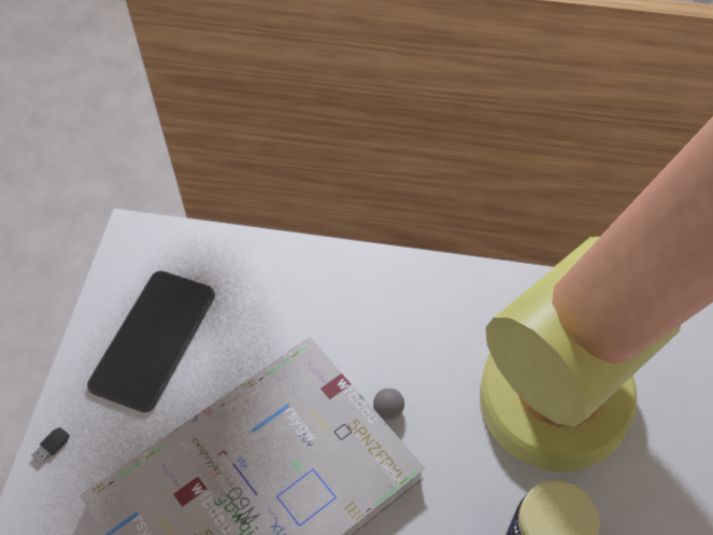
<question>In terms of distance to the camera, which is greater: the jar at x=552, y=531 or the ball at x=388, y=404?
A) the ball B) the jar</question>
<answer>A)</answer>
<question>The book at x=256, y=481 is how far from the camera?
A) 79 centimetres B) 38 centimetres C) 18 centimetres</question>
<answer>A)</answer>
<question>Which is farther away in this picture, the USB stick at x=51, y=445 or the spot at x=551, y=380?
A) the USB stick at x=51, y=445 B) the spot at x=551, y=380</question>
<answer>A)</answer>
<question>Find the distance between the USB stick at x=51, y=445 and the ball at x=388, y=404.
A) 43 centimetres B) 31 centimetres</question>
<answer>B)</answer>
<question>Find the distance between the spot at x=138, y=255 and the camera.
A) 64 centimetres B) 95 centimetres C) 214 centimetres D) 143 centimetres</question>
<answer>B)</answer>
